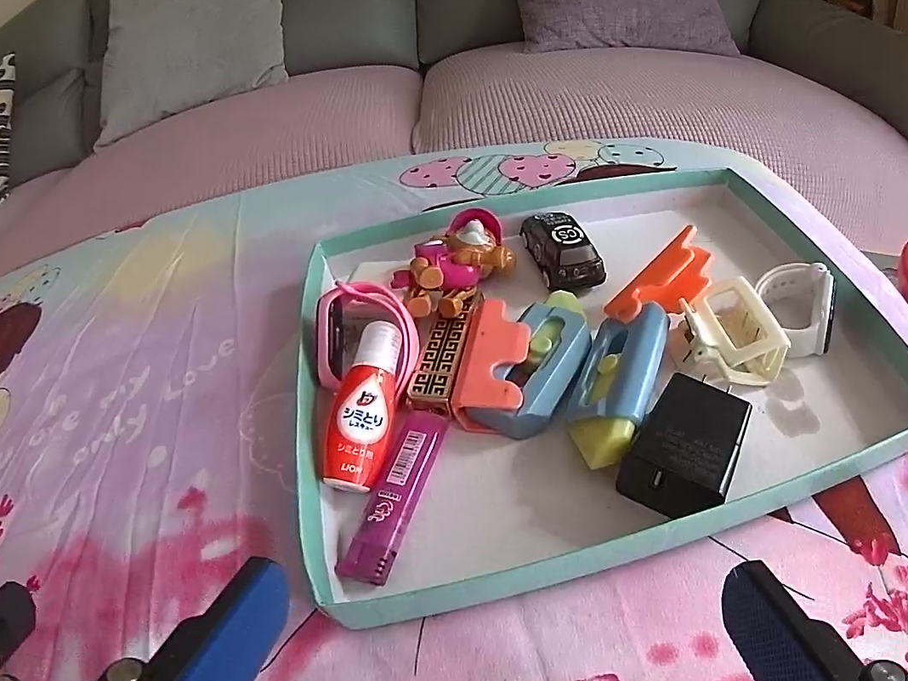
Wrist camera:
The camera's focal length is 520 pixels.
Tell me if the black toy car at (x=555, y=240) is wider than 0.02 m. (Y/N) Y.
